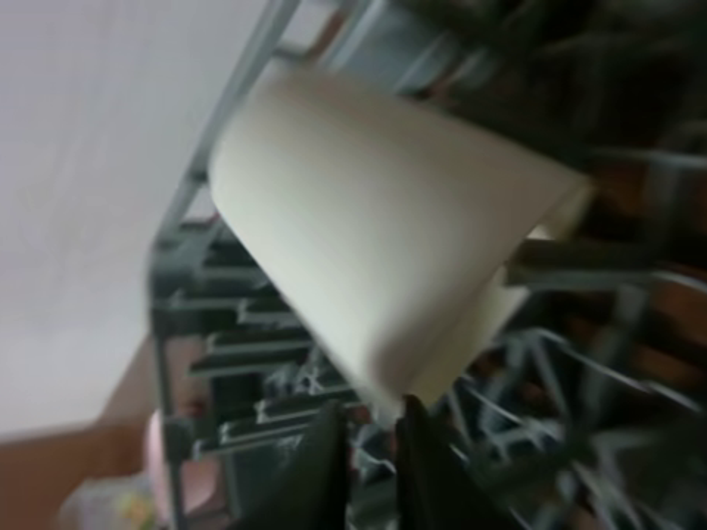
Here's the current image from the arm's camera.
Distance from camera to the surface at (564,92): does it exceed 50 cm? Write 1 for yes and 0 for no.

0

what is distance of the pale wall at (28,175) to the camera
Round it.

I'd say 42 cm.

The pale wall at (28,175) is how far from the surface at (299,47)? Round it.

I'd say 31 cm.

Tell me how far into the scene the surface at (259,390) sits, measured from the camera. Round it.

About 40 cm from the camera.

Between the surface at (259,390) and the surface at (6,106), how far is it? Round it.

roughly 29 cm

